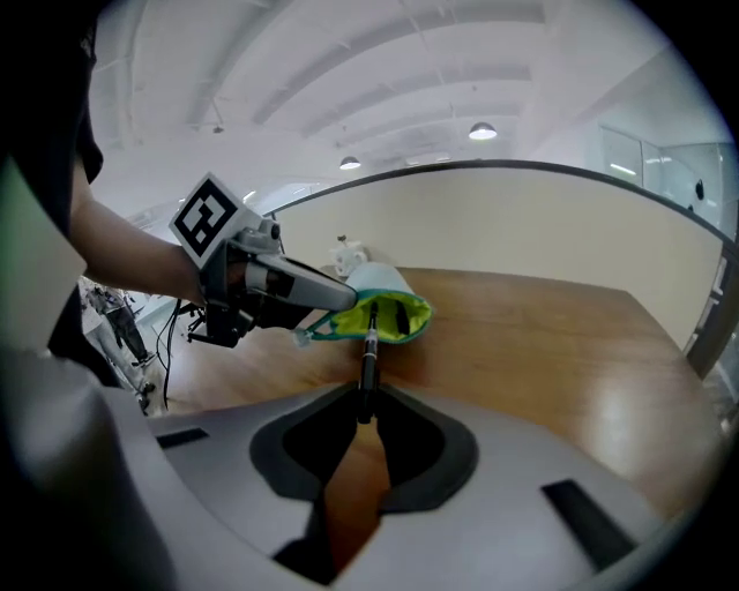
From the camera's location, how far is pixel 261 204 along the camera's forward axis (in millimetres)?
3831

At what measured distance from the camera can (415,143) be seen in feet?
13.091

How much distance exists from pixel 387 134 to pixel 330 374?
19.053 ft

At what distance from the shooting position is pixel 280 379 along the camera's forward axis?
20.4cm

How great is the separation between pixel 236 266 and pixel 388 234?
430 mm

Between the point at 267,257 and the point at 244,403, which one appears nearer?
the point at 267,257

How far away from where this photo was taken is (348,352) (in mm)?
237

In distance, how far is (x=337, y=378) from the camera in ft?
0.653

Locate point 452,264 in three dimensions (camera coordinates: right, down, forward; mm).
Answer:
(216, -85, 442)

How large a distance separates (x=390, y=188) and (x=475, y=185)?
8.45 inches

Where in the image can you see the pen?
[370,360]

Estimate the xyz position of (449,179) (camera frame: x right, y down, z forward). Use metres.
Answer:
(0.185, -0.280, 0.349)

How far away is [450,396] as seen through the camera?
0.511 feet

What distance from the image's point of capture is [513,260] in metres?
0.357

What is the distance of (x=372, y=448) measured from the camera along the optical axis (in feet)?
0.405

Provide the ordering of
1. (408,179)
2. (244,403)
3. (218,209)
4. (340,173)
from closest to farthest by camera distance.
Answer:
(218,209), (244,403), (408,179), (340,173)

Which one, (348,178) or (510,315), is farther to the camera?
(348,178)

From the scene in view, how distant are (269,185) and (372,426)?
5049mm
